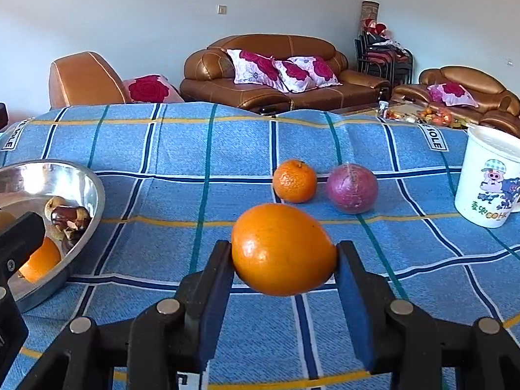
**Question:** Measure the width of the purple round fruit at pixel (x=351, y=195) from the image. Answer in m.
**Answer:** approximately 0.052 m

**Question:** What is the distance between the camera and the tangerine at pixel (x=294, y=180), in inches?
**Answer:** approximately 12.0 in

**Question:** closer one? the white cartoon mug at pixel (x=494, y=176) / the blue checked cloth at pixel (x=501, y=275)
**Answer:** the blue checked cloth

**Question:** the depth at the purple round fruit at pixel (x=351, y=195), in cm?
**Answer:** approximately 28.3 cm

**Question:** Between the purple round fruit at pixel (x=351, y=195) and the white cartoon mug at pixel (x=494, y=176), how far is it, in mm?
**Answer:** approximately 161 mm

